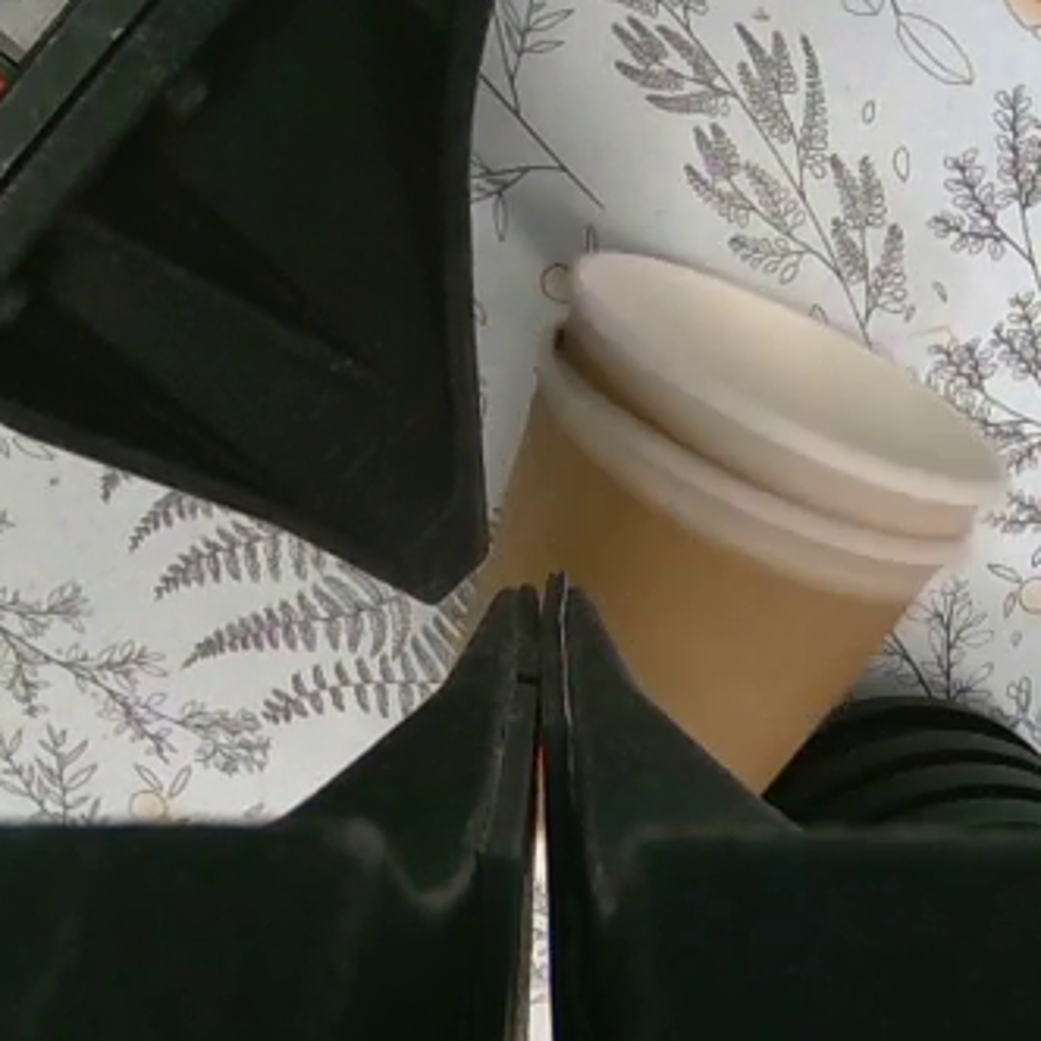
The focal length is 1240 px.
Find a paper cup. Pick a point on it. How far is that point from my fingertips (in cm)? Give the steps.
Where the fingertips would meet: at (544, 614), depth: about 14.9 cm
Paper cup: at (747, 600), depth: about 19.8 cm
Forward = object depth - fingertip depth = 19.8 - 14.9 = 4.9 cm
Right of the fingertips: about 3.2 cm
Down from the fingertips: about 0.4 cm
Straight-line distance = sqrt(forward^2 + right^2 + down^2) = sqrt(4.9^2 + 3.2^2 + 0.4^2) = 5.9 cm
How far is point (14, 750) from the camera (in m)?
0.290
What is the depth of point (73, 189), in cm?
11.7
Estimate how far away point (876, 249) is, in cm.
26.7
